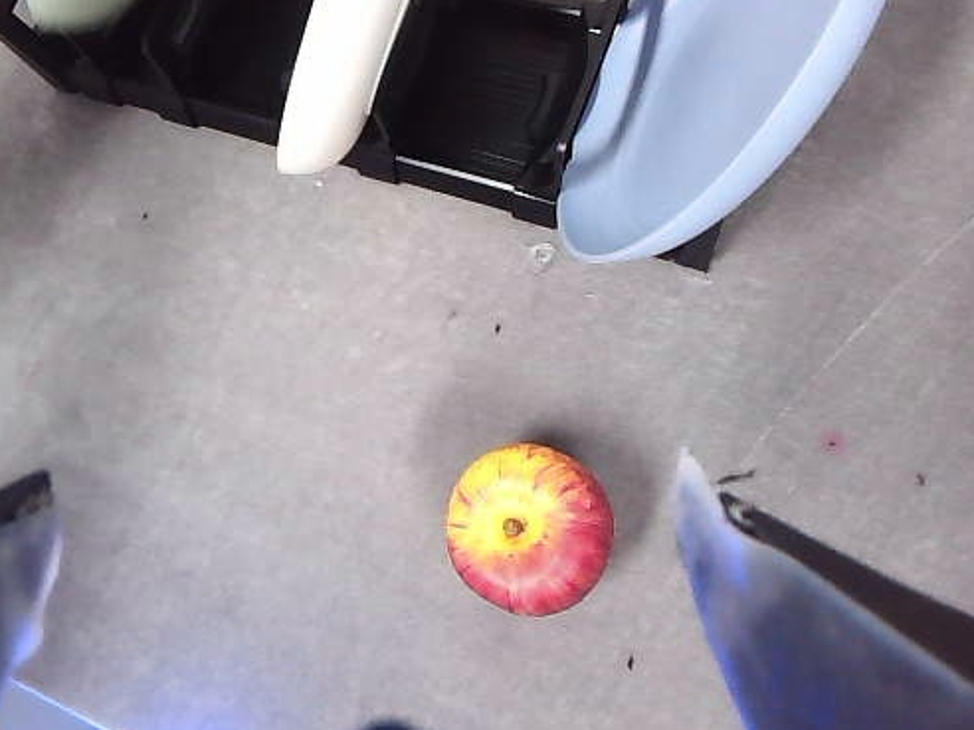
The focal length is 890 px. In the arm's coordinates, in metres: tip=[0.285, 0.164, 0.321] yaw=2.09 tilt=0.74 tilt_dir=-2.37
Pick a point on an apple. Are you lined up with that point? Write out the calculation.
Apple: at (529, 527)
Spot straight below the gripper: (513, 595)
Gap right in the image ~ 0.011 m
Gap up in the image ~ 0.024 m
Image right, in the arm's axes = (cos(yaw), sin(yaw)) = (cos(2.09), sin(2.09)) = (-0.496, 0.868)
Image up, in the arm's axes = (-sin(yaw), cos(yaw)) = (-0.868, -0.496)
Move = gap right * image right + gap up * image up = 0.011 * (-0.496, 0.868) + 0.024 * (-0.868, -0.496) = (-0.026, -0.002) m
Target = tip + move = (0.285, 0.164) + (-0.026, -0.002) = (0.259, 0.162) m
Length of the move = sqrt((-0.026)**2 + (-0.002)**2) = 0.026 m
Lined up (within 0.02 m)? 0.026 >= 0.02, so no
